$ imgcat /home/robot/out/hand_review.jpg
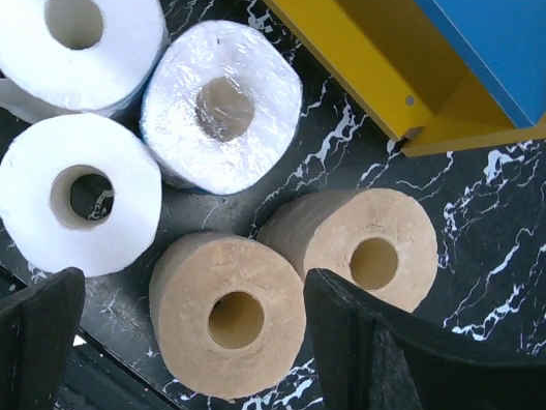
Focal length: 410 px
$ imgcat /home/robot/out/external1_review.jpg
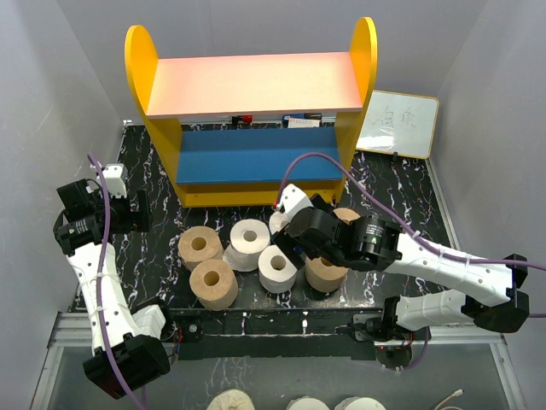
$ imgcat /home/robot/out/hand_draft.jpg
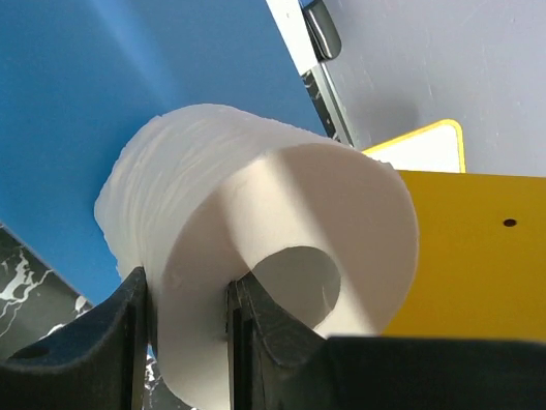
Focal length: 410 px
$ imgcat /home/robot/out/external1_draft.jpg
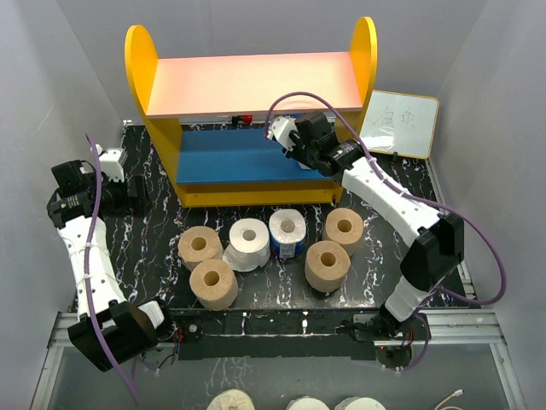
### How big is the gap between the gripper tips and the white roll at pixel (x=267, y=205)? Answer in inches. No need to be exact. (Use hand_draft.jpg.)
Estimated at 2 in.

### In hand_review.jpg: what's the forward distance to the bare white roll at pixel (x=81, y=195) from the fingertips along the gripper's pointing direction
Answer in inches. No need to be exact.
Roughly 7 in.

